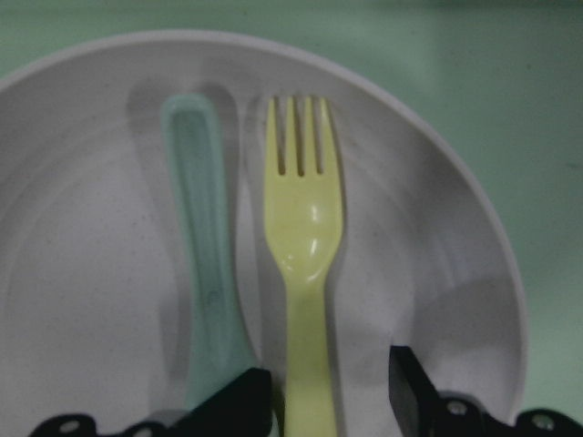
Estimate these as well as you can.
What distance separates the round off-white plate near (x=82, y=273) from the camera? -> 144 mm
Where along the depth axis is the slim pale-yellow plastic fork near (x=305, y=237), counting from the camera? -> 137 mm
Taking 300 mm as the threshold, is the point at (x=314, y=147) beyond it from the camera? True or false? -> false
